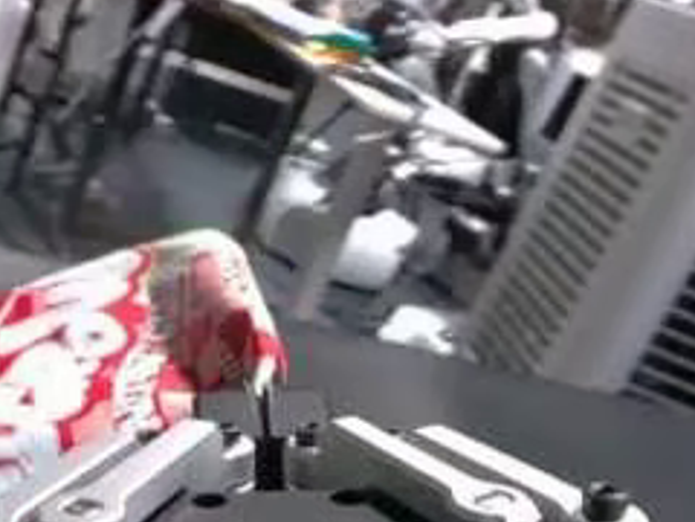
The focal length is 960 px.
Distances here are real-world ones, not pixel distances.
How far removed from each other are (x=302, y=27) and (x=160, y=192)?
1363 mm

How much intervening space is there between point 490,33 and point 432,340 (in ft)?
3.285

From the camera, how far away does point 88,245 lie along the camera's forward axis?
2504 mm

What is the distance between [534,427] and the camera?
0.718m

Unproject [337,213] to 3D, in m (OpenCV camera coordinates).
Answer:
(-0.026, -0.096, 1.891)

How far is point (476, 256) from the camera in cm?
346.8

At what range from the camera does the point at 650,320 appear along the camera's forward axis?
139.0 cm

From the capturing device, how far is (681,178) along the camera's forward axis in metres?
1.346

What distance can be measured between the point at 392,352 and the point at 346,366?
2.56 inches

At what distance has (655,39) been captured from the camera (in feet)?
4.909

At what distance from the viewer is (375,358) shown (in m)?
0.694

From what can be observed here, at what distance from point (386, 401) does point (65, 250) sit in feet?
6.136

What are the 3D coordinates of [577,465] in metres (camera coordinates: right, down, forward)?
(0.154, 0.138, 0.691)

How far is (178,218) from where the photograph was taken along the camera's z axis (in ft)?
9.867

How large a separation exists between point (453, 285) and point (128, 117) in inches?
53.20

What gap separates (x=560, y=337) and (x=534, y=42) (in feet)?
4.629

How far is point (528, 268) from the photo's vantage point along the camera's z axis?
1.634 metres

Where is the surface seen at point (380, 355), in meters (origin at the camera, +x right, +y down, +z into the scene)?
(0.021, 0.066, 0.699)
